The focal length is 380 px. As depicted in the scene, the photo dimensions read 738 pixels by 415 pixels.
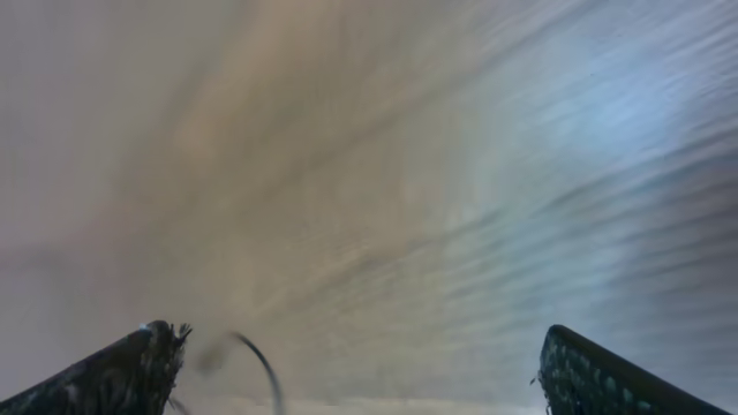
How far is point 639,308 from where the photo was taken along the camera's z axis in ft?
0.629

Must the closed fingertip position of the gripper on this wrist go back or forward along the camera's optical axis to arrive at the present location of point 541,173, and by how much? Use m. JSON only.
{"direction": "forward", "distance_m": 0.118}

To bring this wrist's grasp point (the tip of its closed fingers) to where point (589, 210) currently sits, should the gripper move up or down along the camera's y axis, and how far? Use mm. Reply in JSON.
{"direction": "up", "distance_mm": 32}

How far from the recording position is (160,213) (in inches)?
21.17

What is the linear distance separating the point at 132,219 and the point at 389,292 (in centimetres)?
51.4

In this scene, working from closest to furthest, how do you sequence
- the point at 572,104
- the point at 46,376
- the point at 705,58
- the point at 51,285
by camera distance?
the point at 705,58, the point at 572,104, the point at 46,376, the point at 51,285

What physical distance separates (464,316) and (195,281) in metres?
0.382

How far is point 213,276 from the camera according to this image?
46.3cm

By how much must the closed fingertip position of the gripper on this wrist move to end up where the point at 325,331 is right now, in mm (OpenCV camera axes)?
(-37, 82, 251)

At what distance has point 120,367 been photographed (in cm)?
7.1

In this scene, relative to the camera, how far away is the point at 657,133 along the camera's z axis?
17.8 cm

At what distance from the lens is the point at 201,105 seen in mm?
432

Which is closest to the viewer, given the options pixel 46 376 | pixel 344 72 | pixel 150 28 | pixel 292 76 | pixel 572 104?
pixel 572 104

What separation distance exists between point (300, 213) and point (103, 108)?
0.955ft

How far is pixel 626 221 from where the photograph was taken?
0.190 meters

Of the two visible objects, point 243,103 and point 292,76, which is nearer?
point 292,76

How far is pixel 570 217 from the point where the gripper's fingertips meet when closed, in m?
0.162

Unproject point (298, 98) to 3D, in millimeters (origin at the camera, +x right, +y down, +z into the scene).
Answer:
(-60, -94, 330)

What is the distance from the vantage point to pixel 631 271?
0.192 metres

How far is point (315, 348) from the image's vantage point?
359mm

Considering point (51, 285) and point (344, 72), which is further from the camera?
point (51, 285)

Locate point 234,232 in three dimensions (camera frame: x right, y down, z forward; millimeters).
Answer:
(-148, 30, 422)

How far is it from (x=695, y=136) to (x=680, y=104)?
0.054ft

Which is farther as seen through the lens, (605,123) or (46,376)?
(46,376)

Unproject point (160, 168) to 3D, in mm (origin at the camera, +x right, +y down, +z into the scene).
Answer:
(-286, -51, 519)

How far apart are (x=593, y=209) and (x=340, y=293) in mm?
207

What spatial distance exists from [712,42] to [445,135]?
13.2 cm
